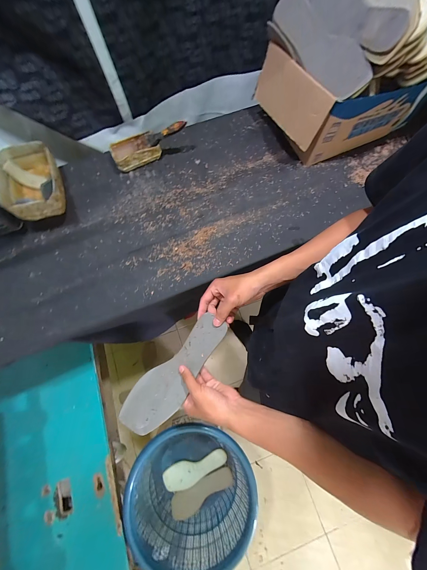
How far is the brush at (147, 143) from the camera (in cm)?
59.8
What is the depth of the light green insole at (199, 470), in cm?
83.5
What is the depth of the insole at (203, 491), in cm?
80.7
